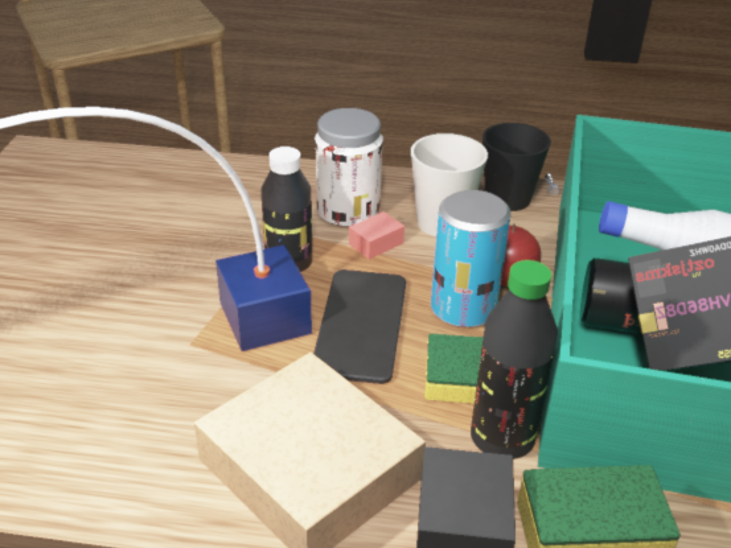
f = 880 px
Input: Compute the depth of point <432, 237> in camera coordinates. Use millimeters. Use a full sentence.
Output: The distance between the lens and point <432, 237> is 985 mm.
Input: Verify: the can at <468, 256> has smaller depth from the camera than the cup at <443, 181>. Reply YES or NO.
Output: YES
Input: the camera and the phone at <361, 325> less than 1800 mm apart? Reply YES or NO.
Output: YES
Input: What's the depth to the block at <376, 235>? Use millimeters. Use a full sentence.
Output: The block at <376, 235> sits 944 mm from the camera.
